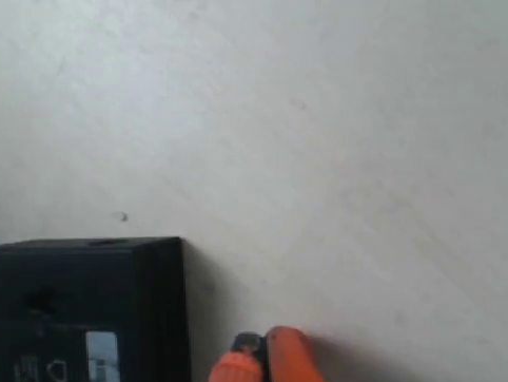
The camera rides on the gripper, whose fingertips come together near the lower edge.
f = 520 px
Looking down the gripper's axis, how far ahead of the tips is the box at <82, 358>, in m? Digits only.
0.005
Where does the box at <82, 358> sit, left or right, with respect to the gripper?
left
